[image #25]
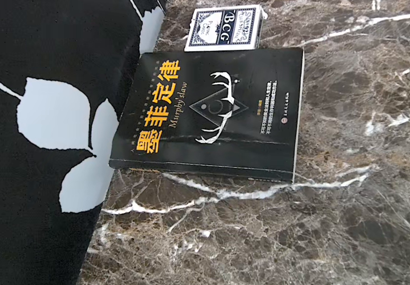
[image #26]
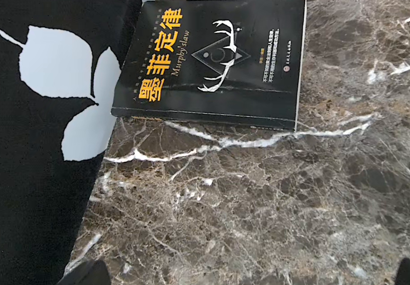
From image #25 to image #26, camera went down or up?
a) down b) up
a
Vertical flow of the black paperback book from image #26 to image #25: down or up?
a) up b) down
b
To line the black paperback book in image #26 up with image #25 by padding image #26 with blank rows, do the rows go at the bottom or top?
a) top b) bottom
a
